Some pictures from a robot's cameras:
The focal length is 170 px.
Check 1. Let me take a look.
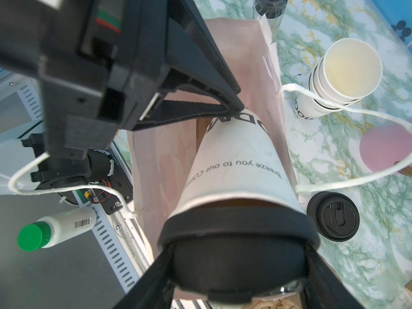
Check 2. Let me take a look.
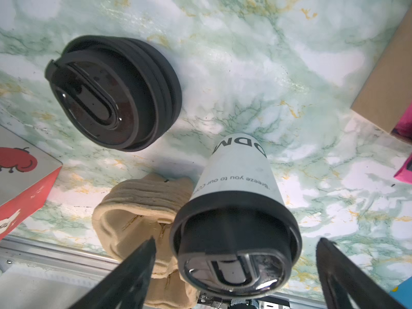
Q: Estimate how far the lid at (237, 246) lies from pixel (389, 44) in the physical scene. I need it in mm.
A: 197
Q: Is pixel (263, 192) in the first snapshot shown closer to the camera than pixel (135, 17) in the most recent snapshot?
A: Yes.
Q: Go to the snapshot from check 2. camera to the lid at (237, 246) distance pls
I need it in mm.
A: 82
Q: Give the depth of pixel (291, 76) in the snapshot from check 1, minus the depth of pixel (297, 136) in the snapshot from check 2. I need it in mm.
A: 205
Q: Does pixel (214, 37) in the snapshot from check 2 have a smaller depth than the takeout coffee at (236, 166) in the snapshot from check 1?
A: No.
